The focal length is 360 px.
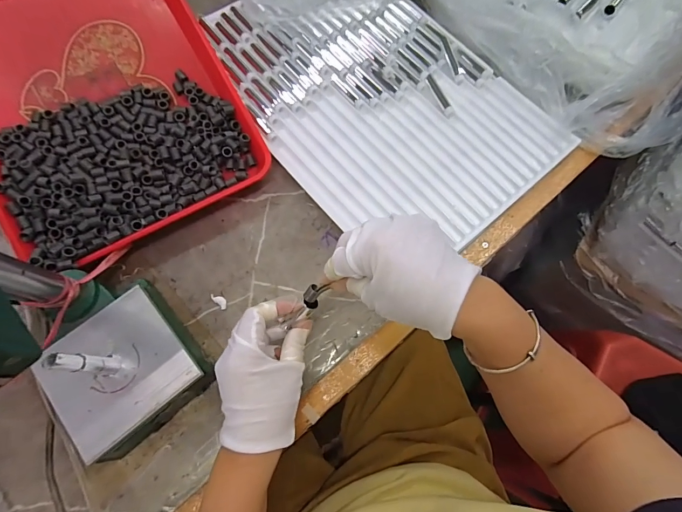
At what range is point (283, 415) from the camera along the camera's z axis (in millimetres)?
305

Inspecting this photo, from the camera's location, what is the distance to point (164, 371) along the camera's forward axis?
36.1 cm

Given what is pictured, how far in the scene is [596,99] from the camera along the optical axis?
0.435 meters

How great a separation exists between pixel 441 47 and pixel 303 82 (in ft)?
0.680

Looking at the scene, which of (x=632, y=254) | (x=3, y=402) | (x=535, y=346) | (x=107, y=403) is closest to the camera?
(x=535, y=346)

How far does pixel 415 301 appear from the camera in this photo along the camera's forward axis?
0.249 m

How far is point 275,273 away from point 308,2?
1.344ft

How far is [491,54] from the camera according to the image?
51.2cm

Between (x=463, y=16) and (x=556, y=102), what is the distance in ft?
0.607

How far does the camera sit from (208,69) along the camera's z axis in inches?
19.21

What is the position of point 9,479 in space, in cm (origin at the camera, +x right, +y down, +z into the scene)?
(-33.0, 22.4, 37.6)

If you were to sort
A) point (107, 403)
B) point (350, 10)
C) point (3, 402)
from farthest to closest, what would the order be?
point (350, 10) > point (3, 402) > point (107, 403)

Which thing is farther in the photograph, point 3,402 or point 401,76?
point 401,76

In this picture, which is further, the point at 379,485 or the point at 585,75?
the point at 585,75

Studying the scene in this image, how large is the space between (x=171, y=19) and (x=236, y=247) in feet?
1.075

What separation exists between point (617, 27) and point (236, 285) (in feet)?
2.075

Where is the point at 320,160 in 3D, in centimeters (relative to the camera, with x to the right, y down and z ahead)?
(-2.6, -12.4, 47.9)

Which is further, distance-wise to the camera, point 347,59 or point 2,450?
point 347,59

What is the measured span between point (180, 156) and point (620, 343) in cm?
73.8

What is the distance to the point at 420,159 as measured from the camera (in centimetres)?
47.3

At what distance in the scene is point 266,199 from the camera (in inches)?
18.87

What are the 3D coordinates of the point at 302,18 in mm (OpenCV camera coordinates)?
(-55, -347, 545)

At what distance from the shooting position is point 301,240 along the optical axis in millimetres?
460
